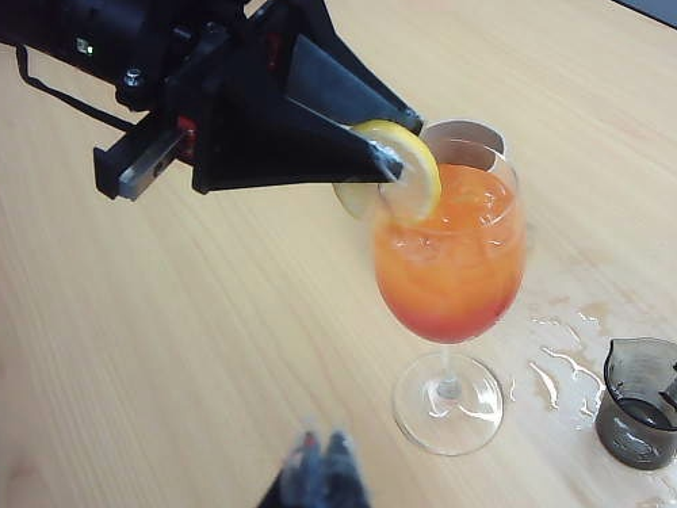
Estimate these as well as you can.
Operator: What's the spacing between the jaw tips and the lemon slice located at x=412, y=198 in cm? No need to be exact.
Robot: 19 centimeters
